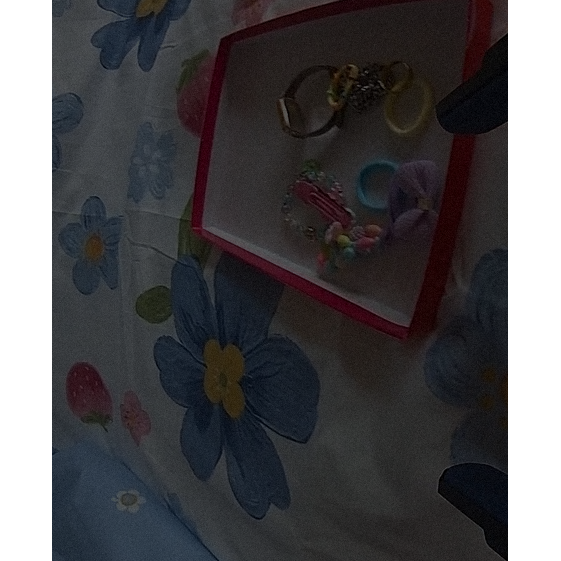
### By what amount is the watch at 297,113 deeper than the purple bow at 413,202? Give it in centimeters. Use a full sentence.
The depth gap between the purple bow at 413,202 and the farther watch at 297,113 is 8.8 centimetres.

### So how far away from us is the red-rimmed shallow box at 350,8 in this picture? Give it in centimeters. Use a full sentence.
From the lens, the red-rimmed shallow box at 350,8 is about 24.1 centimetres away.

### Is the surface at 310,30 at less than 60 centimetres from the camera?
yes

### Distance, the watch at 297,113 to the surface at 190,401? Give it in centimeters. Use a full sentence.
Measured point to point, the watch at 297,113 and the surface at 190,401 are 33.9 centimetres apart.

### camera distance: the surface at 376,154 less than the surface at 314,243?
yes

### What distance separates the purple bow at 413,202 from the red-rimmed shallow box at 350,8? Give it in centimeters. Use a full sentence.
In the real scene, the purple bow at 413,202 and the red-rimmed shallow box at 350,8 are separated by 15.6 centimetres, point to point.

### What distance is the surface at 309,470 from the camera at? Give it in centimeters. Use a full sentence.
Measured from the camera, the surface at 309,470 is 30.3 centimetres away.

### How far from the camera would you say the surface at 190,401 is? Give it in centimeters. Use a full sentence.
The estimated depth of the surface at 190,401 from the camera is 46.0 centimetres.

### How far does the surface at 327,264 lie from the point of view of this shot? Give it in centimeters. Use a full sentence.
Measured from the camera, the surface at 327,264 is 29.5 centimetres away.

